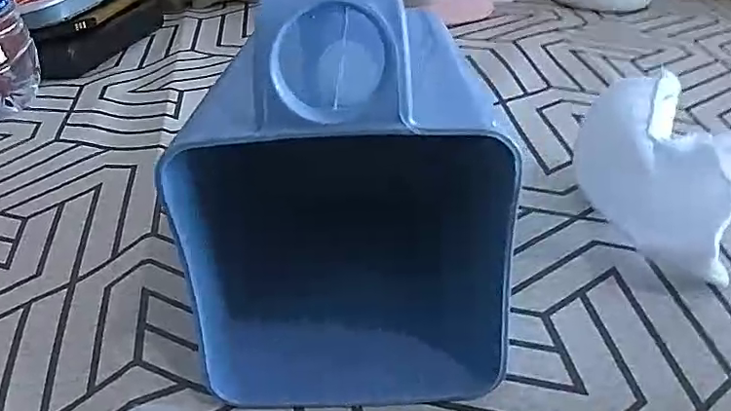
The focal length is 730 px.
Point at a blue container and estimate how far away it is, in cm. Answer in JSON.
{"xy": [323, 235], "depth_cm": 21.2}
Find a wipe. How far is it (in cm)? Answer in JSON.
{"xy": [674, 191], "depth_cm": 19.4}
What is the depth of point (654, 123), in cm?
18.7
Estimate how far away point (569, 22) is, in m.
0.402
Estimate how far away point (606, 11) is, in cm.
42.1
